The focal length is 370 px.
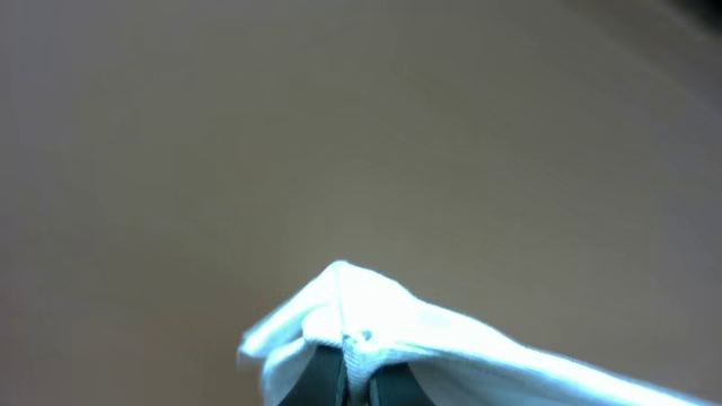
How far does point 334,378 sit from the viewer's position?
63mm

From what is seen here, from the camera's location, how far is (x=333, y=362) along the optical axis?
0.068 meters
